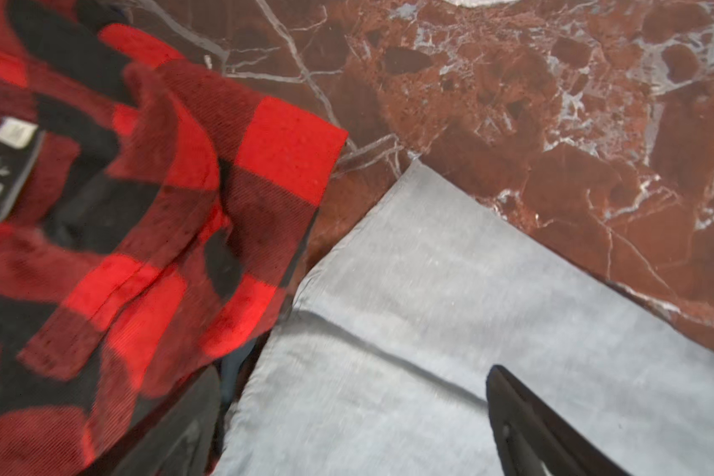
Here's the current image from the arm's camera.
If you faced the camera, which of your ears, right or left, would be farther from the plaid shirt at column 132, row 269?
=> Left
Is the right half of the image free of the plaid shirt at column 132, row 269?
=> Yes
